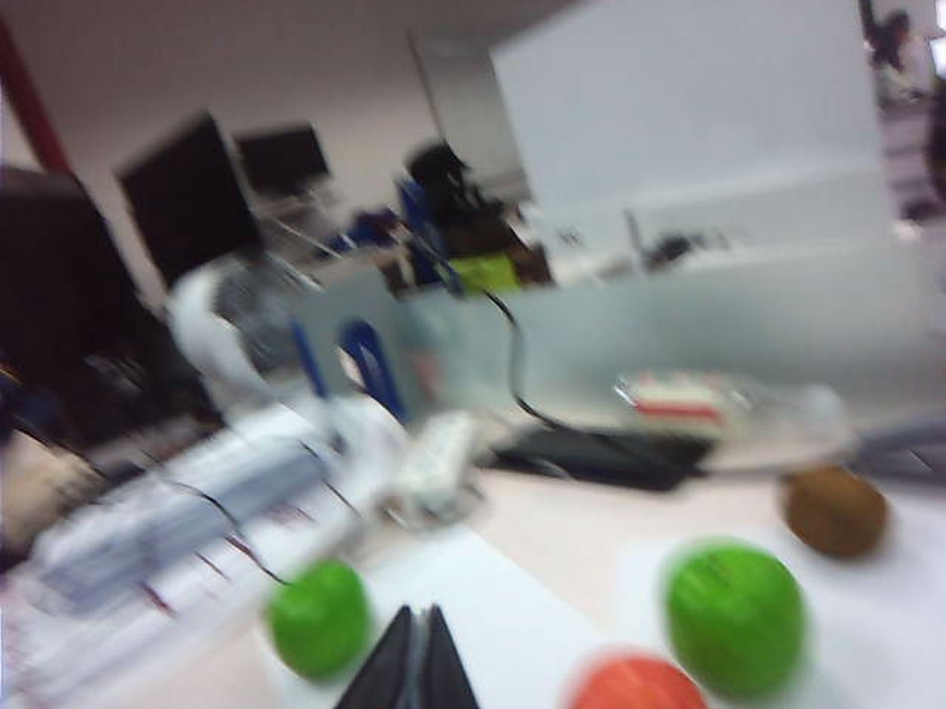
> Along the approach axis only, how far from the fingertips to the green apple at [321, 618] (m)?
0.252 meters
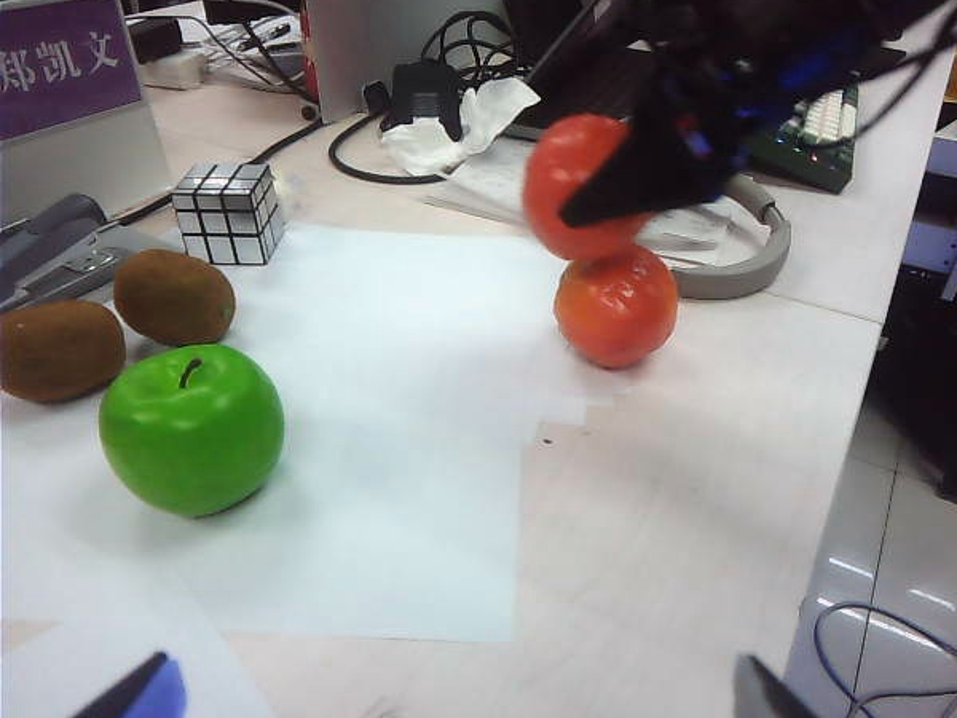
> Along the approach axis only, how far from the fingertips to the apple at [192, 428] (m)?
0.204 meters
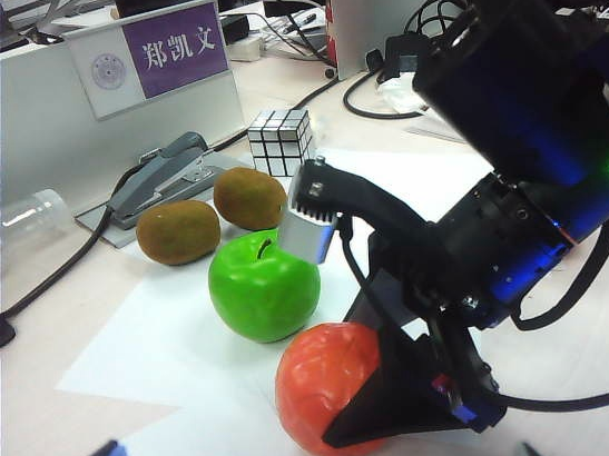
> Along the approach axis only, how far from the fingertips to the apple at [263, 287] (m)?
0.220 meters
